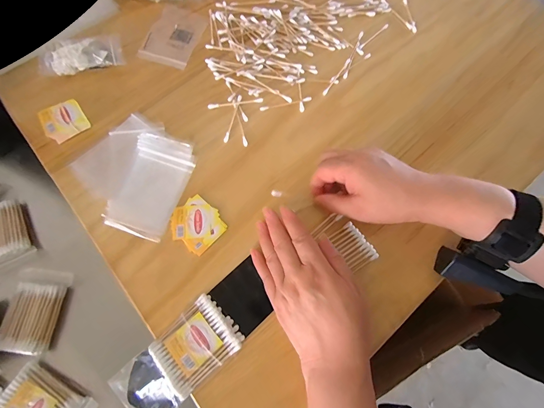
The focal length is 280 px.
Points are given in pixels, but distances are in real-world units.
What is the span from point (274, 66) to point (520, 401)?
975mm

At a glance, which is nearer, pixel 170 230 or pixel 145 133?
pixel 170 230

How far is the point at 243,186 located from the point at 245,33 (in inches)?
9.81

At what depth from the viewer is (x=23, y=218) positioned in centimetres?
37.4

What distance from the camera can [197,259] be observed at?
31.4 centimetres

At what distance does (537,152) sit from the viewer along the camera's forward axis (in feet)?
1.36

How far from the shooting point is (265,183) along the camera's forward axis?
0.35 m

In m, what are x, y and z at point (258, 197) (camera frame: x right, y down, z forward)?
(-0.016, -0.009, 0.346)

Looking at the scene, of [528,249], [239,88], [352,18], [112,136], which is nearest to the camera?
[528,249]

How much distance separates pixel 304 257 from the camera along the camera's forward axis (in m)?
0.28

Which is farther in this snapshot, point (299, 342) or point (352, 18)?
point (352, 18)

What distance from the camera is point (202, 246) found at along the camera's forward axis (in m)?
0.32

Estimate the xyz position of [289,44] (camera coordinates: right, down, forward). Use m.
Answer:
(0.026, -0.239, 0.424)

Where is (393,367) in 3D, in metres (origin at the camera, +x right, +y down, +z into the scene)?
(0.175, 0.236, 0.407)

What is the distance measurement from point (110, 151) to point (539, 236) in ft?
1.49

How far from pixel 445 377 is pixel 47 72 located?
1.04 metres

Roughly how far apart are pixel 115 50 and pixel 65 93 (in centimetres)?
8.7

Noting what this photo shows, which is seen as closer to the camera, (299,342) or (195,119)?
(299,342)

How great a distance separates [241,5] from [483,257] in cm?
47.3

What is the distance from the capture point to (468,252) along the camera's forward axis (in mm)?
287

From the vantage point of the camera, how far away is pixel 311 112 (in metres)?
0.39

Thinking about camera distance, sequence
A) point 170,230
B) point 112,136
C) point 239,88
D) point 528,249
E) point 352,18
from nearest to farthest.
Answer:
point 528,249 → point 170,230 → point 112,136 → point 239,88 → point 352,18

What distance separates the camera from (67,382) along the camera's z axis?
31.9 cm
